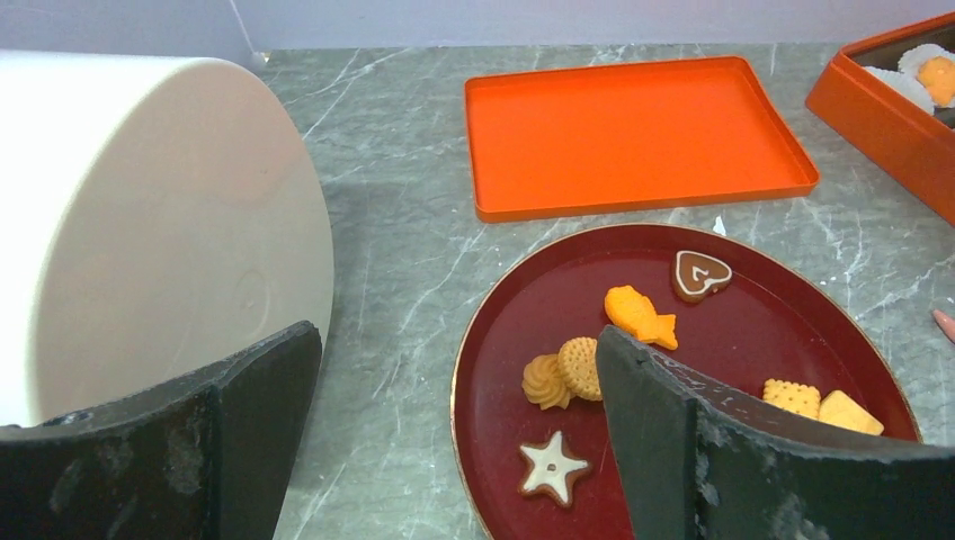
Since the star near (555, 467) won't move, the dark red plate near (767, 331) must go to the left in the image to meet it.
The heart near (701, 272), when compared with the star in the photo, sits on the right.
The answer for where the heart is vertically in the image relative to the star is up.
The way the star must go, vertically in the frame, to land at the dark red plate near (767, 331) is up.
